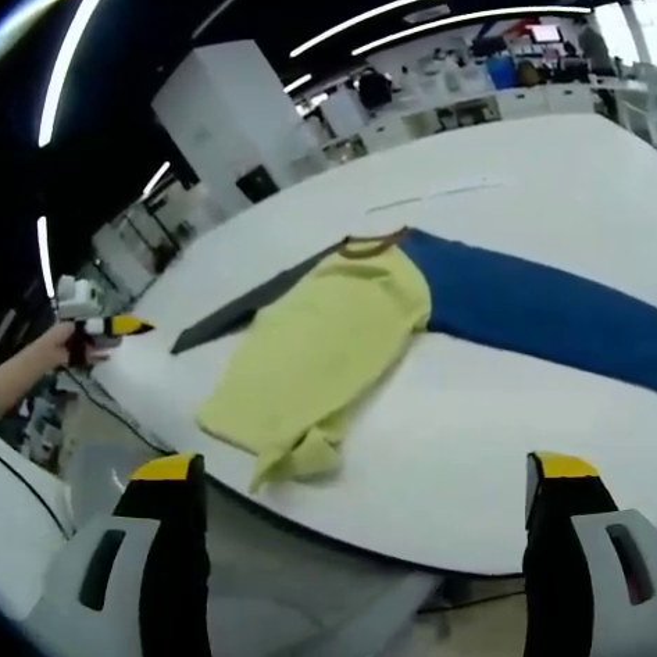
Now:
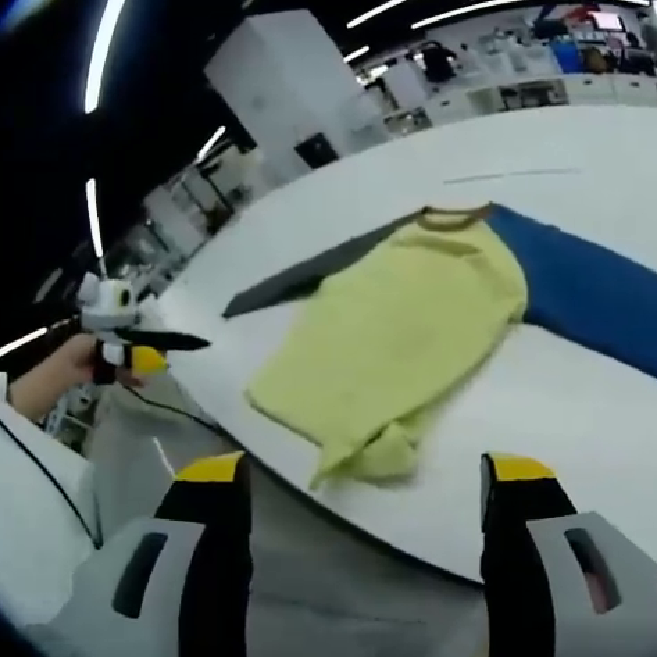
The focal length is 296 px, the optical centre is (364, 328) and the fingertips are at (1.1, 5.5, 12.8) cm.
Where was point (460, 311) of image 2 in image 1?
[371, 328]
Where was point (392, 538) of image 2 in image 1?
[325, 528]
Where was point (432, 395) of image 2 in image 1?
[347, 400]
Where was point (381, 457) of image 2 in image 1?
[306, 458]
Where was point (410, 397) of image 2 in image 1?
[328, 404]
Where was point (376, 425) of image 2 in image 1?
[299, 430]
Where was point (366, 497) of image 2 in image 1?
[297, 495]
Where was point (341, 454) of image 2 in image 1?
[272, 459]
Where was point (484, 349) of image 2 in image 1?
[390, 357]
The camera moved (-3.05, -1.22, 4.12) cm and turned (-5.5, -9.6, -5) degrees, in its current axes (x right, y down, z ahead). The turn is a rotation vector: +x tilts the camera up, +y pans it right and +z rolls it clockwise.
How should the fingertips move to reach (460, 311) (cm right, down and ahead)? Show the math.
Same point in image 1: (371, 328)
Lens distortion: too large to triangulate
Depth by eye ~ 28.3 cm
Right of the camera ~ 9.5 cm
Down from the camera ~ -1.7 cm
Offset = (right, down, depth) - fingertips = (9.5, -1.7, 28.3) - (1.1, 5.5, 12.8) = (8.4, -7.2, 15.5) cm
Would closing now pinch that exact spot? no
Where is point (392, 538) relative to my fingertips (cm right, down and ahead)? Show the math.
Same point in image 1: (325, 528)
Lens distortion: too large to triangulate
Depth by eye ~ 17.7 cm
Right of the camera ~ 2.0 cm
Down from the camera ~ 15.4 cm
Offset = (right, down, depth) - fingertips = (2.0, 15.4, 17.7) - (1.1, 5.5, 12.8) = (0.9, 9.9, 4.9) cm
Would closing now pinch that exact spot? no
